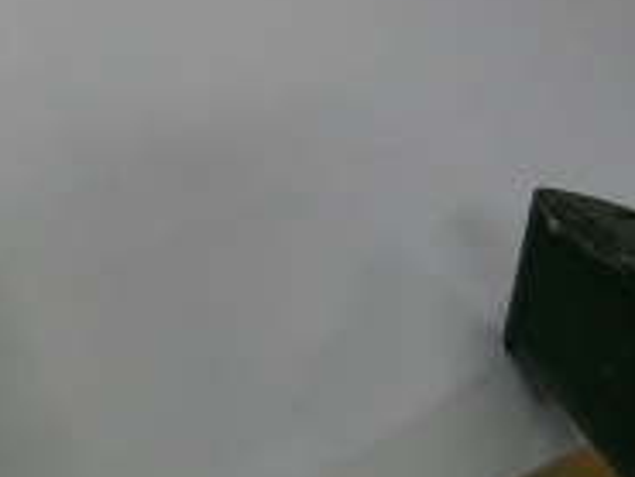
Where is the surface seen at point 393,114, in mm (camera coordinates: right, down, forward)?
(12, -21, 133)

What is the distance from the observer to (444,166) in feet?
0.421

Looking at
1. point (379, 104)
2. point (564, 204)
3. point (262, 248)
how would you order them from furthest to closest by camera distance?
point (379, 104) > point (262, 248) > point (564, 204)

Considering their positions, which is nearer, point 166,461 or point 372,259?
point 166,461

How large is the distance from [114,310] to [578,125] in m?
0.087

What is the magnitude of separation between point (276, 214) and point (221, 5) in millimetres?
50

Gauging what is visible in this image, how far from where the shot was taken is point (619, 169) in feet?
0.442

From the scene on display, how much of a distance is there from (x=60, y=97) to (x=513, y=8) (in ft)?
0.294

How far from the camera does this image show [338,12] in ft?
0.480

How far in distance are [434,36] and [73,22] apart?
6.8 cm

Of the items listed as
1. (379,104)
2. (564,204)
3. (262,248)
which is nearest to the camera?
(564,204)

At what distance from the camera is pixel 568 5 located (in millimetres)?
159

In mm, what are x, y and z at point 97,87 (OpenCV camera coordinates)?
(-38, -26, 125)

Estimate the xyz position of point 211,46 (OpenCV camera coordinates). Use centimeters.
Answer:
(-2.0, -3.5, 13.5)

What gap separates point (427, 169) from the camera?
127 mm

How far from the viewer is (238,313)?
0.105m

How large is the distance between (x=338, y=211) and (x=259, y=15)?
0.047 m

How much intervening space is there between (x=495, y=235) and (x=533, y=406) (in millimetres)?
28

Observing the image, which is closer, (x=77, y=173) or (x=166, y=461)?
(x=166, y=461)

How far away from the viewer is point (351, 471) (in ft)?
0.315

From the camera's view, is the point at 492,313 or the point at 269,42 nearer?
the point at 492,313

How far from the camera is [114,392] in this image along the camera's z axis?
0.095m

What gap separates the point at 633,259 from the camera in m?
0.076
